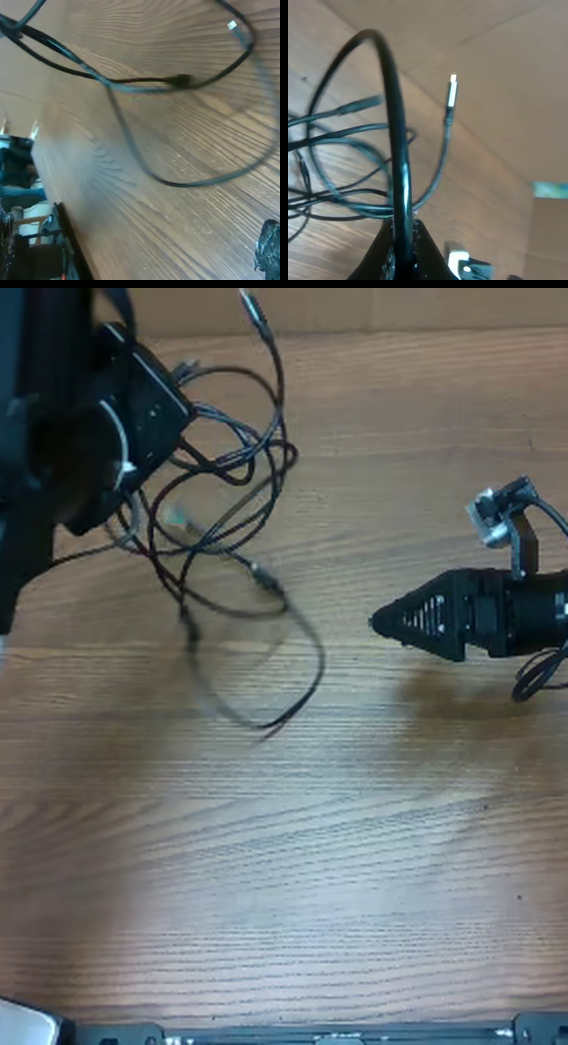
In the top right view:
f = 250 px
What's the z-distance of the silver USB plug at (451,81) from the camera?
57.7 centimeters.
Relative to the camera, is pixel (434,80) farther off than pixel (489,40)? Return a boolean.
True
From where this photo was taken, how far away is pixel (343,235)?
47.6 centimeters.
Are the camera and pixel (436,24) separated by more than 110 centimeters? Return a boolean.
False
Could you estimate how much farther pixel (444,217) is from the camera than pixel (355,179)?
16.9 centimeters.
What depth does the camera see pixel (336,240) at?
46.6 centimeters.
